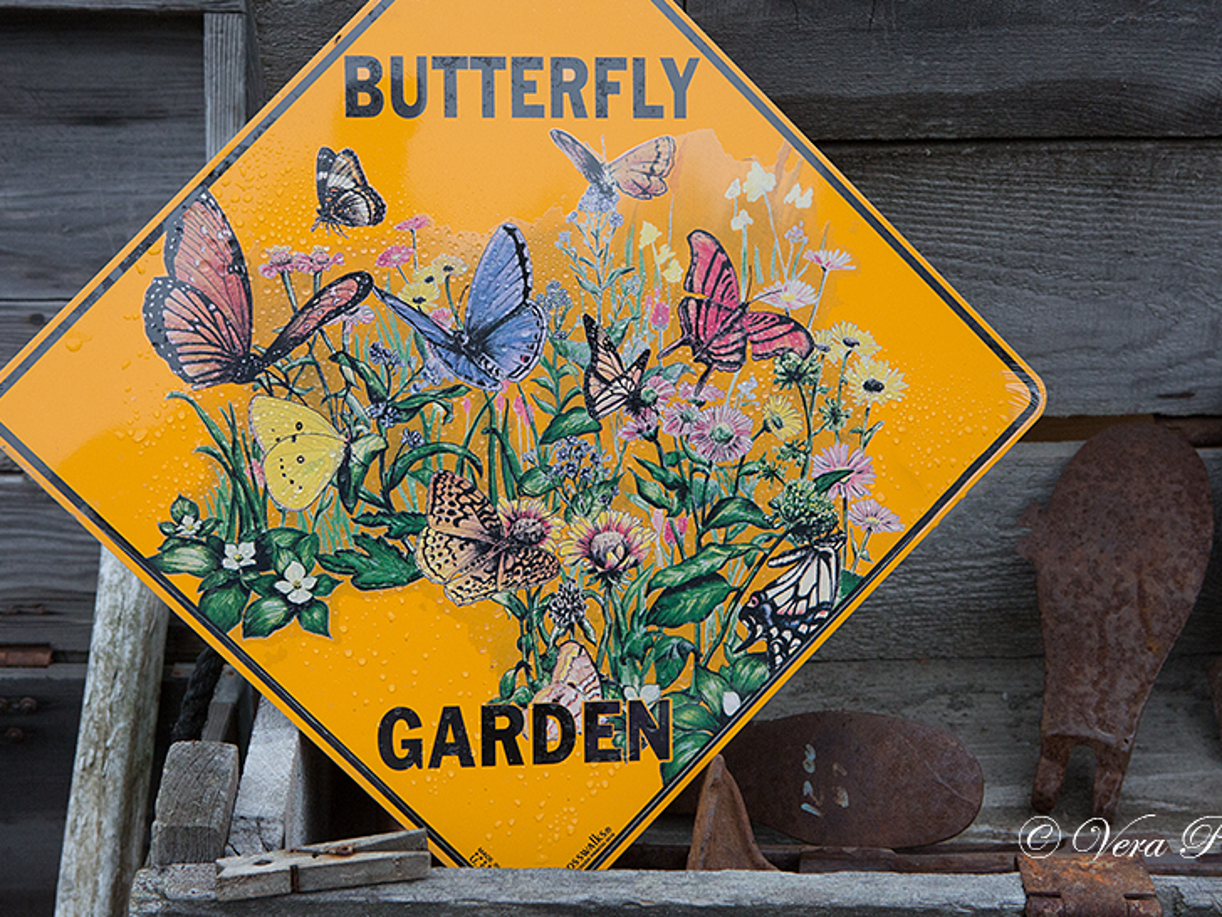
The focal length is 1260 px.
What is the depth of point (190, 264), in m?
0.44
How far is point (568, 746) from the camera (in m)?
0.46
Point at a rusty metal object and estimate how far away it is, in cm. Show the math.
Location: (1112, 592)
Edge pixels: (1048, 810), (1145, 424)
Size in pixels = sqrt((1145 - 1048)^2 + (810 - 424)^2) = 398 px
True size: about 16.5 cm
Distance = focal length * true size / size in pixels = 1260 * 16.5 / 398 = 52.2 cm
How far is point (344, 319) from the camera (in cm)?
45.8
